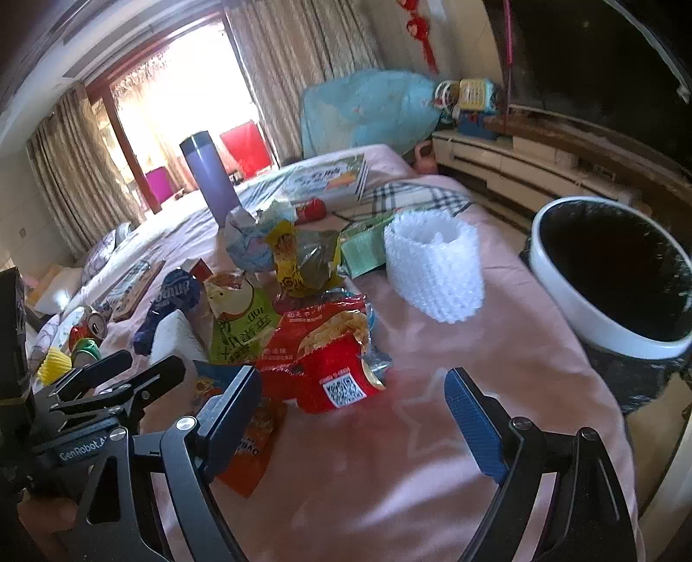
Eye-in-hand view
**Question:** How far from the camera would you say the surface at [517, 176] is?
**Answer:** about 92.6 centimetres

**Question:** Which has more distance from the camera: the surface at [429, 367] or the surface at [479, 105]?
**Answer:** the surface at [479, 105]

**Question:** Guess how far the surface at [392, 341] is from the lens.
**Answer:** about 17.8 centimetres

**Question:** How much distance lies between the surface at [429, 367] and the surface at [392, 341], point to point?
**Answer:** about 3.3 centimetres

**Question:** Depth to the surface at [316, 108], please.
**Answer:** about 165.7 centimetres

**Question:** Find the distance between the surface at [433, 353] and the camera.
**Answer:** about 16.1 centimetres

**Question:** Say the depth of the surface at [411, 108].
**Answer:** about 128.3 centimetres

